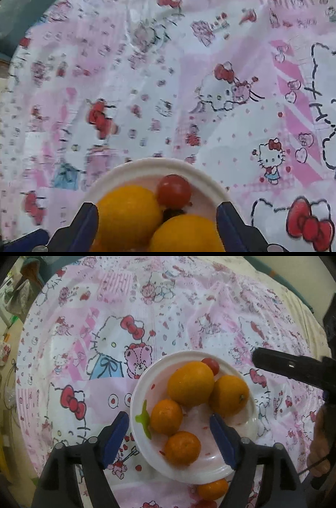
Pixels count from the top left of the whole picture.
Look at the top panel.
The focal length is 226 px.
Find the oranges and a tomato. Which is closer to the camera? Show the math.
Oranges: at (187, 250), depth ≈ 14.1 cm
Tomato: at (173, 191), depth ≈ 18.5 cm
Compare the depths: 14.1 < 18.5
Closer: oranges
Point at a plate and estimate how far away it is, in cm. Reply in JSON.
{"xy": [220, 195], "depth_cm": 17.5}
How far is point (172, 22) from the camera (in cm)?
27.9
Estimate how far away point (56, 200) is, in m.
0.268
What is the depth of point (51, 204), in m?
0.271
